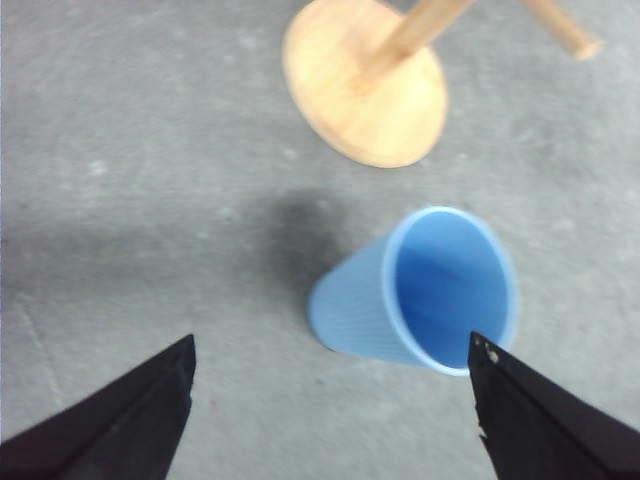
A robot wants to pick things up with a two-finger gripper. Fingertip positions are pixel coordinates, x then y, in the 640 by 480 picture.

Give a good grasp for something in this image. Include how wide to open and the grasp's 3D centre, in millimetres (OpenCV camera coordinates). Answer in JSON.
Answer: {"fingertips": [[395, 210], [463, 356]], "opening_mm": 90, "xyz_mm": [54, 24, 255]}

